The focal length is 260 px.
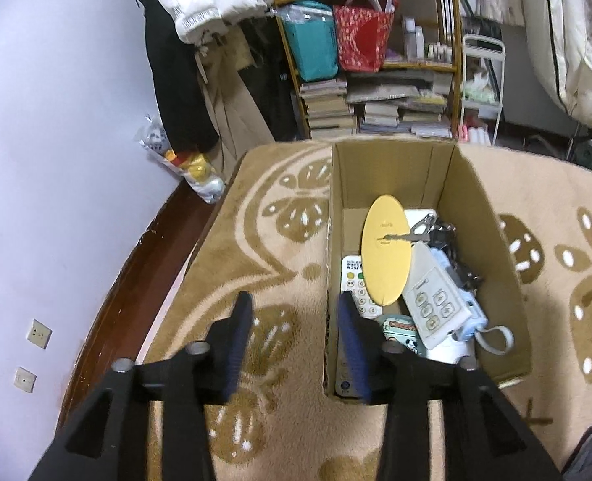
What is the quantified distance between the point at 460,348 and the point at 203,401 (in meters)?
0.216

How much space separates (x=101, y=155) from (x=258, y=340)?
3.086ft

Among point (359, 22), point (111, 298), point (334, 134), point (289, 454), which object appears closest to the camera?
point (289, 454)

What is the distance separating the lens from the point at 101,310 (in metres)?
0.799

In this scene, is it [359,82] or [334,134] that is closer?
[359,82]

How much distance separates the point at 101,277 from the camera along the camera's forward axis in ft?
2.646

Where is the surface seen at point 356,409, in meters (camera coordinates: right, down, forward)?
(0.057, 0.158, 0.199)

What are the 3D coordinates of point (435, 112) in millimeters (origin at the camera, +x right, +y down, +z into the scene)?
(608, -549, 907)

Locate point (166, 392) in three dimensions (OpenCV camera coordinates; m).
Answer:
(-0.035, 0.042, 0.056)

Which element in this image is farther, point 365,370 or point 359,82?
point 359,82

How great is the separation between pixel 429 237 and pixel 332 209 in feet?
0.420

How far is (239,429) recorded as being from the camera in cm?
20.9

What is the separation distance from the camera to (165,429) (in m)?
0.044

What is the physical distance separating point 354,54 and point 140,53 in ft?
2.902

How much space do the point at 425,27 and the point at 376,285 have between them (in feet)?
3.893

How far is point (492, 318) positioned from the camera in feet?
0.540

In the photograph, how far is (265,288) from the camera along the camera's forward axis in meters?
0.317

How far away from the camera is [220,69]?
2.564 feet

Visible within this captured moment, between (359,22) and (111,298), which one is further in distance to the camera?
(111,298)

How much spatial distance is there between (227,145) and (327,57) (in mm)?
540

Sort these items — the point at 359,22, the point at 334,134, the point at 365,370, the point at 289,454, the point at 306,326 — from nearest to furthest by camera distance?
1. the point at 365,370
2. the point at 289,454
3. the point at 306,326
4. the point at 359,22
5. the point at 334,134

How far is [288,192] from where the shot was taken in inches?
16.67

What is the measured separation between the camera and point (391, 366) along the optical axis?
0.070 m
